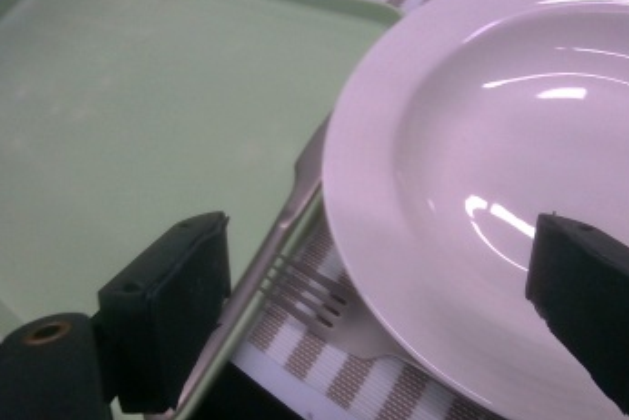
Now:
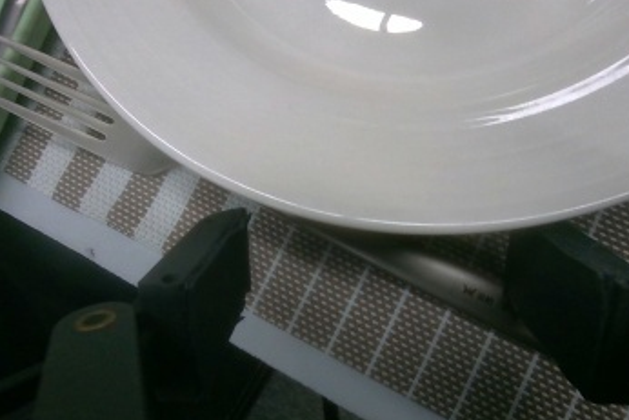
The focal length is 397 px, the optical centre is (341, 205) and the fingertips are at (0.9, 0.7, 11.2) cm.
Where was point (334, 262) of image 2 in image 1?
out of view
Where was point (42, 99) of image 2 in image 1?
[287, 287]
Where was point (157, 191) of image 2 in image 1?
[368, 372]
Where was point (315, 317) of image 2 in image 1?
out of view
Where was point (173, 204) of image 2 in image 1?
[381, 385]
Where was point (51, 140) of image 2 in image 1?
[286, 321]
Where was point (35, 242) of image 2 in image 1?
[260, 399]
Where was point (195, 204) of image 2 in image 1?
[400, 387]
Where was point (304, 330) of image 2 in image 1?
out of view
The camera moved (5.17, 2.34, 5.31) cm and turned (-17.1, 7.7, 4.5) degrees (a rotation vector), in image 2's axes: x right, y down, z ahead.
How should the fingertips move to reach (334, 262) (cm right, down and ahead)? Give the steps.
Same point in image 1: out of view, so can't triangulate
Depth ~ 11.8 cm
Right of the camera = (x - centre x) * depth / focal length = (334 - 341) * 11.8 / 397 = -0.2 cm
Down from the camera = (y - centre y) * depth / focal length = (262 - 205) * 11.8 / 397 = 1.7 cm
Offset = (right, down, depth) - fingertips = (-0.2, 1.7, 11.8) - (0.9, 0.7, 11.2) = (-1.1, 1.0, 0.6) cm
Is that point where the fingertips would close? maybe
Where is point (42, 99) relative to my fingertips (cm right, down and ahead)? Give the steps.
Same point in image 1: (287, 287)
Lens distortion: small
Corrected for the turn = (287, 287) rotated by (17.1, -7.7, -4.5) degrees = (235, 174)
Disparity in x = 235 - 42 = 193 px
Pixels from centre = 235 - 341 = -106 px
Depth = (focal length * move right - pixels from centre * move ahead) / disparity = (397 * 5.17 - (-106) * 5.31) / 193 = (2052.49 - (-562.86)) / 193 = 2615.35 / 193 = 13.6 cm
Right of the camera ~ -10.4 cm
Down from the camera ~ -3.7 cm
Offset = (right, down, depth) - fingertips = (-10.4, -3.7, 13.6) - (0.9, 0.7, 11.2) = (-11.3, -4.4, 2.4) cm
Is that point where the fingertips would close? no
